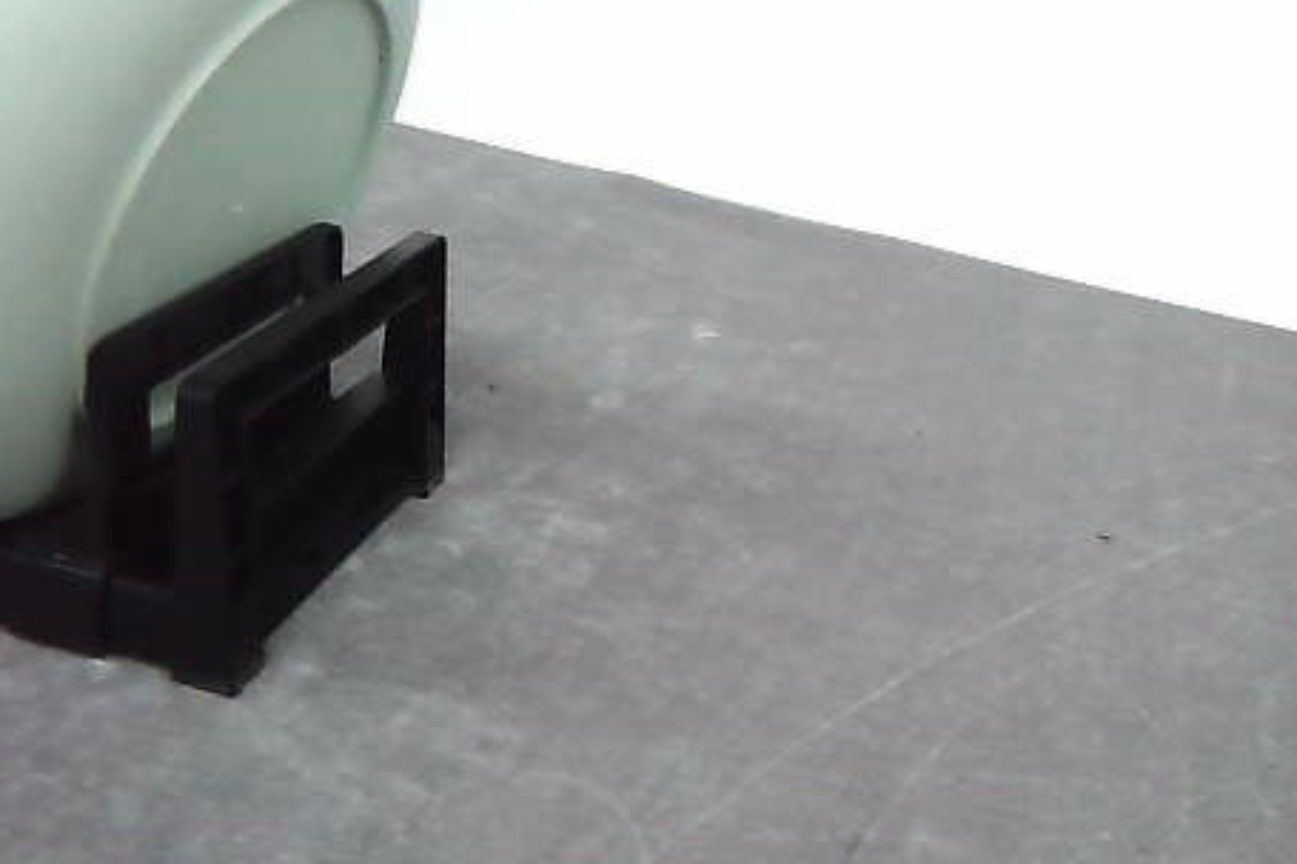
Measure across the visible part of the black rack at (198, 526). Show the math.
True span ≈ 14.0 cm
Edges: (19, 633), (444, 302)
Span in pixels = √((444 − 19)² + (633 − 302)²) = 539 px
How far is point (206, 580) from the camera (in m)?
0.292
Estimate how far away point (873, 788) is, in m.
0.323
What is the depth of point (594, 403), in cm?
47.5
